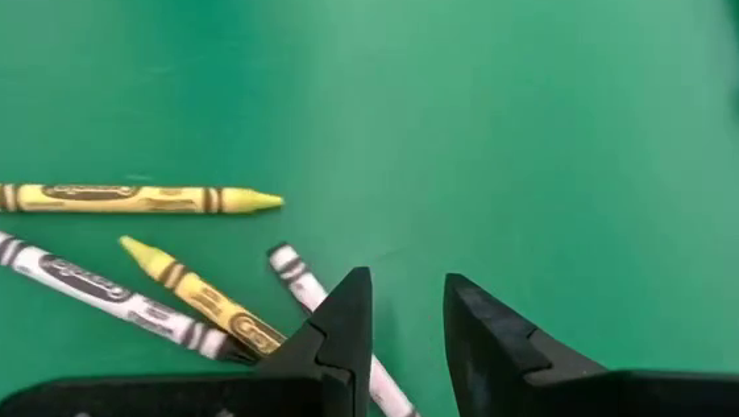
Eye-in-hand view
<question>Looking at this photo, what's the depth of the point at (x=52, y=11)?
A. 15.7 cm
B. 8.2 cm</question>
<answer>A.</answer>
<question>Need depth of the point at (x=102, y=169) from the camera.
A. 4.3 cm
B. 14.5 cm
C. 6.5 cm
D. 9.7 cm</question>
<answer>B.</answer>
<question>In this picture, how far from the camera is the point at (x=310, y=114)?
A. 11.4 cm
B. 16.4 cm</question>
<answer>B.</answer>
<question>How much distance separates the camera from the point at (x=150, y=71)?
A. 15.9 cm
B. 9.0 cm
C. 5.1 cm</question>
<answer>A.</answer>
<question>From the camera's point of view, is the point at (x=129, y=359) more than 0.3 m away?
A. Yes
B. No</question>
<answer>B.</answer>
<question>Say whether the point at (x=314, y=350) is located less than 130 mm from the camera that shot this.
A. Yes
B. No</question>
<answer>A.</answer>
